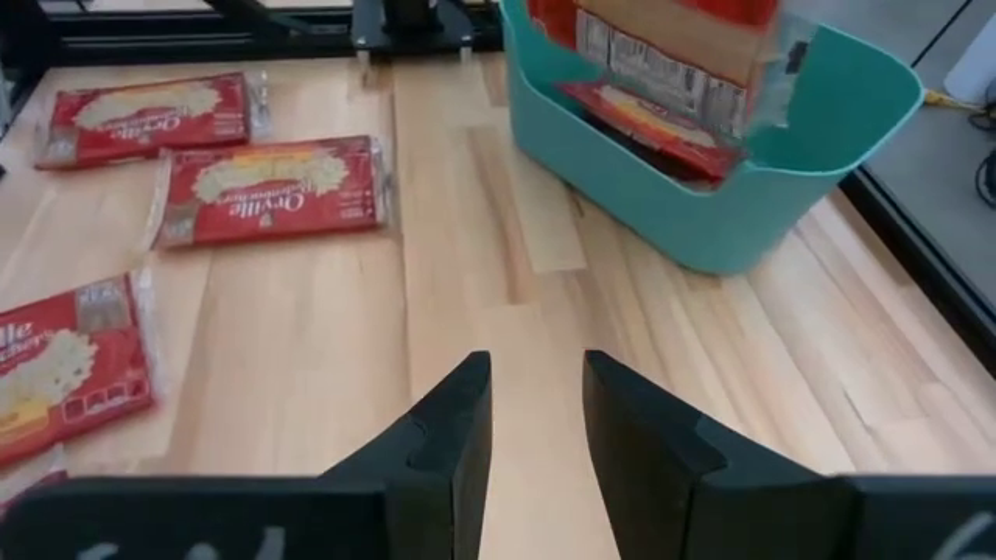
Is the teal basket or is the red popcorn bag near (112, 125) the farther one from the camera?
the red popcorn bag
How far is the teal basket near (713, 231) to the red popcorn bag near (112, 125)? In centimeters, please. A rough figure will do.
49 centimeters
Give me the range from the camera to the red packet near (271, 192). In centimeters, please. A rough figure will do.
39 centimeters
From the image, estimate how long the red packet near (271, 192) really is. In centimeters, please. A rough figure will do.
18 centimeters
